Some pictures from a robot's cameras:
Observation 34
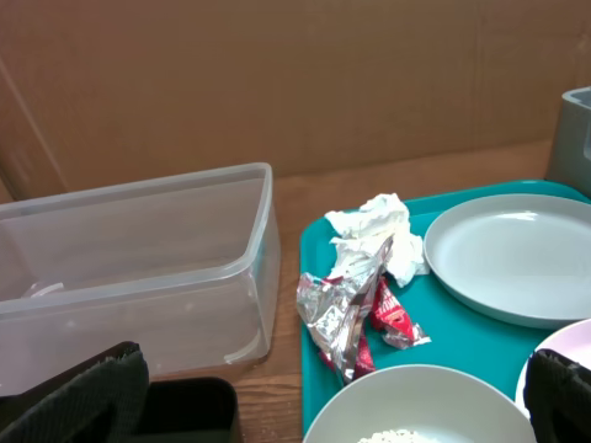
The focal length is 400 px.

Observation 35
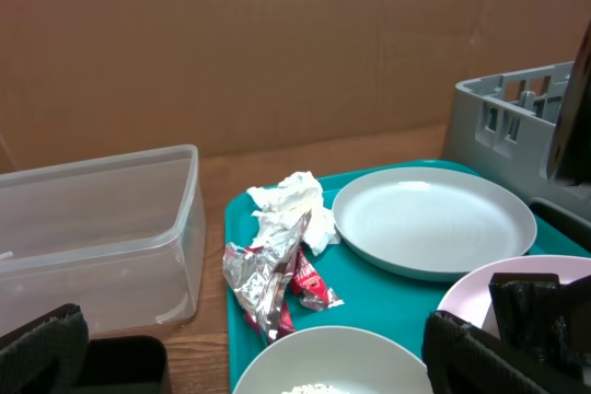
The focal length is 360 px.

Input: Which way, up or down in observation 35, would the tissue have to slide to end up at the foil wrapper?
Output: Down.
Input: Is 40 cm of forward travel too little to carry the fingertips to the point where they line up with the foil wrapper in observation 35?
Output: Nope.
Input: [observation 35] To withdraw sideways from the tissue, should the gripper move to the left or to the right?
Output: Left.
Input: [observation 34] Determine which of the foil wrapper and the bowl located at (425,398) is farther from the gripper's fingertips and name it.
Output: The foil wrapper.
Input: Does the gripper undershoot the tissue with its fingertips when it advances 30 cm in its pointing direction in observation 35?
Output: Nope.
